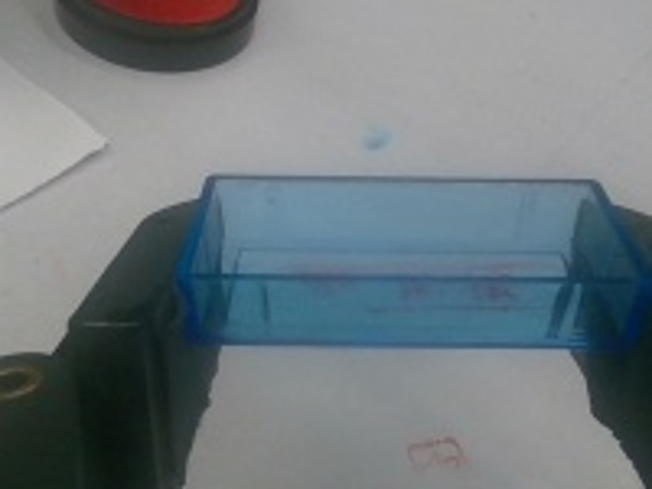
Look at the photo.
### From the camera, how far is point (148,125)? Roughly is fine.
~215 mm

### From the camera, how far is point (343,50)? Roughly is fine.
~261 mm

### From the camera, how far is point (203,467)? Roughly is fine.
~153 mm

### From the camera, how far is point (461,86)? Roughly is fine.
~262 mm

